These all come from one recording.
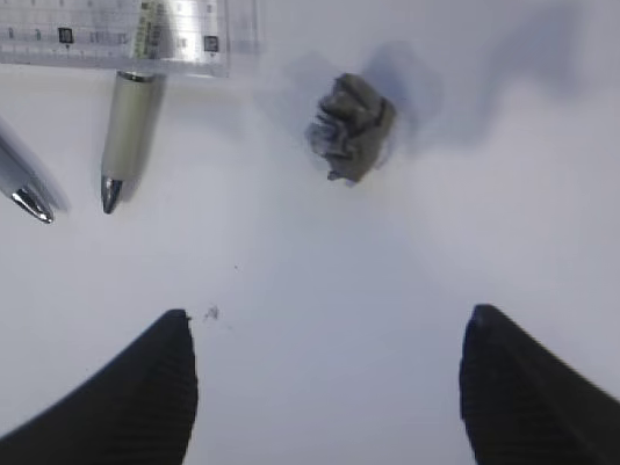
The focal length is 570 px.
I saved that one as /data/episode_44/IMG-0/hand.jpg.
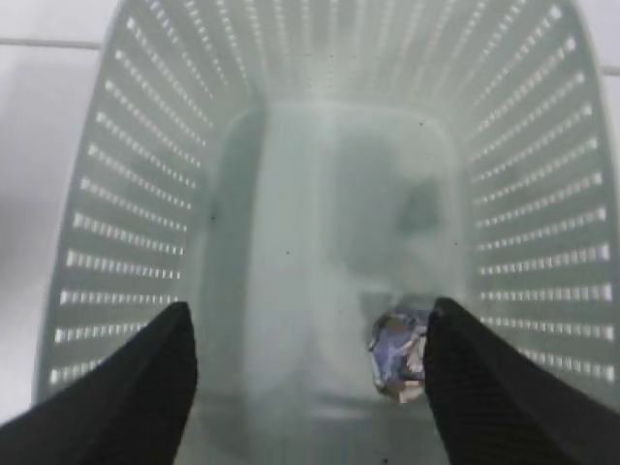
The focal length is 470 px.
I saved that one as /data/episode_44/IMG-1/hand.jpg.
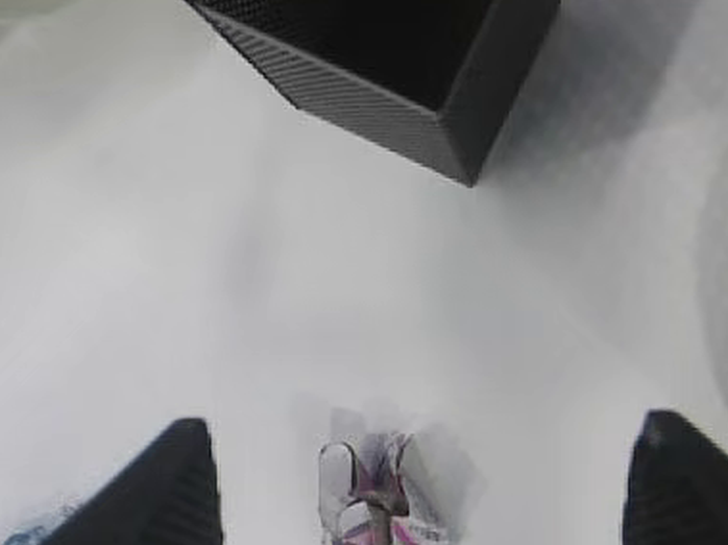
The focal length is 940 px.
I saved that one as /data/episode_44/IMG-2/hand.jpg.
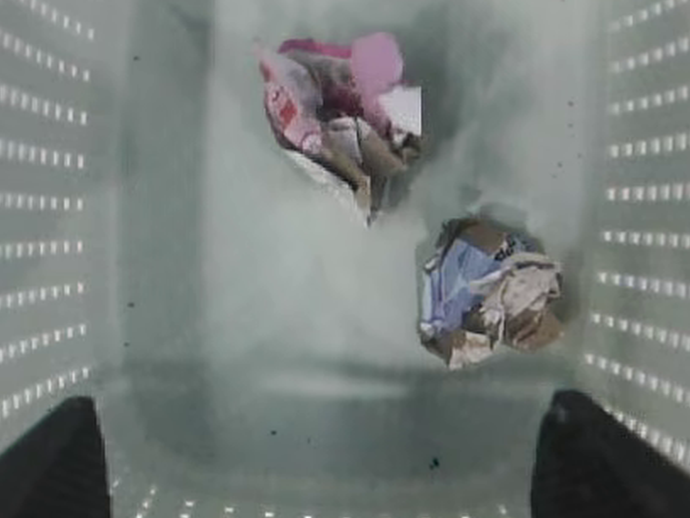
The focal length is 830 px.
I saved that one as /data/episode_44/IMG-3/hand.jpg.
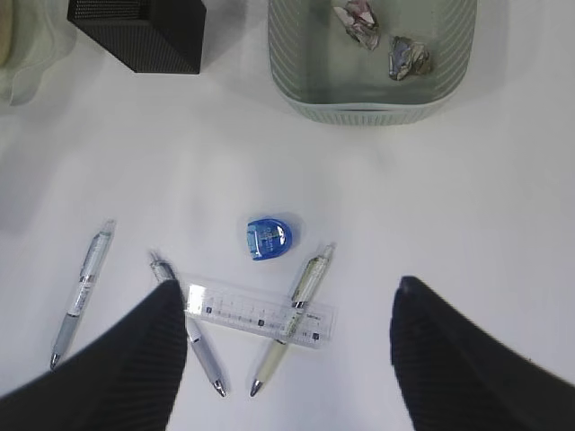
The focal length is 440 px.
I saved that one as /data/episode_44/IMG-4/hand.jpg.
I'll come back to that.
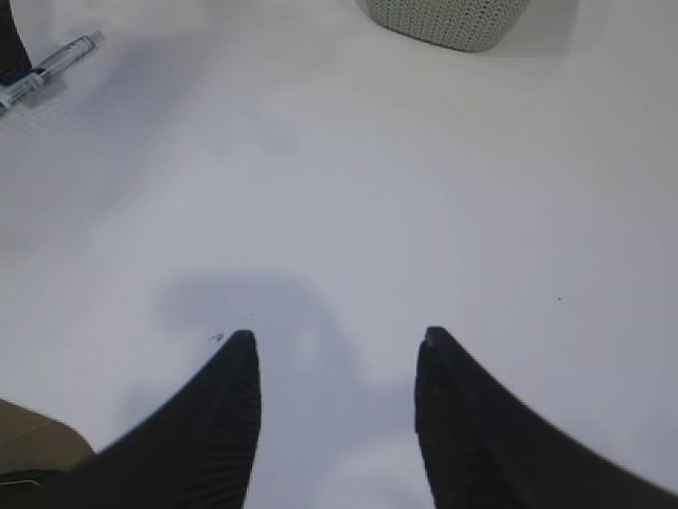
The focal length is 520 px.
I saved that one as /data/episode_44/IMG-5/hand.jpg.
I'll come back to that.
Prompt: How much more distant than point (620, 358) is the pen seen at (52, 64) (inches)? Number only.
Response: 2.6

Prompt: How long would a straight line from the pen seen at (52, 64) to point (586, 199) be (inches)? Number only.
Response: 16.3

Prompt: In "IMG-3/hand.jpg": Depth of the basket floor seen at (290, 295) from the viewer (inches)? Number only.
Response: 8.6

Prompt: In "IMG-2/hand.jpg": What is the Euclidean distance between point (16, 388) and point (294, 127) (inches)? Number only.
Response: 5.3

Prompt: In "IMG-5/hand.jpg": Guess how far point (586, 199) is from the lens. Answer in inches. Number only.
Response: 15.3

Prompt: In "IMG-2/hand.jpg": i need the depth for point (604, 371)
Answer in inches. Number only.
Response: 12.0

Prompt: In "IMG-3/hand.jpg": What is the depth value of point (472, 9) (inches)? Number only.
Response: 8.6

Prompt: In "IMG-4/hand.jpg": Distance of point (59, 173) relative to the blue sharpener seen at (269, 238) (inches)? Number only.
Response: 9.4

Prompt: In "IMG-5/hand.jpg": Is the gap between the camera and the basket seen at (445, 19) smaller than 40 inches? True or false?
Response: True

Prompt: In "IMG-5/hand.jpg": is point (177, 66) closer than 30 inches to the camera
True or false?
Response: True

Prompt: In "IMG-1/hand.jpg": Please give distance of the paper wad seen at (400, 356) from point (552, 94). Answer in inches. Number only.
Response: 4.5

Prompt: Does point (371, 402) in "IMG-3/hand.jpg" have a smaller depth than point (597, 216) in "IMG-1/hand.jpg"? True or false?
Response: False

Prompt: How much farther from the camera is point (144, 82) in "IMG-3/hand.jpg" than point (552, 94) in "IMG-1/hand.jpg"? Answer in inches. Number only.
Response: 1.9

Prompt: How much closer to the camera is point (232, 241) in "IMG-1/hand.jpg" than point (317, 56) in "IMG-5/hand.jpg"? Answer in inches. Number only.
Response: 8.2

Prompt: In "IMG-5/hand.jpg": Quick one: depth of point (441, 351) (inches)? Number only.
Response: 4.1

